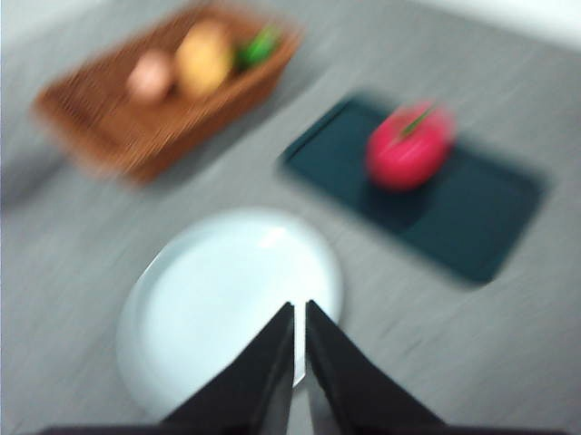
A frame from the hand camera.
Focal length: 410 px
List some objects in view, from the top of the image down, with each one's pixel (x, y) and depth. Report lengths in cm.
- green pepper: [263, 44], 50.5 cm
- yellow fruit: [204, 59], 50.4 cm
- brown egg: [152, 77], 52.4 cm
- brown basket: [91, 109], 53.7 cm
- red tomato: [411, 145], 40.2 cm
- black tray: [468, 217], 42.2 cm
- white plate: [207, 294], 38.6 cm

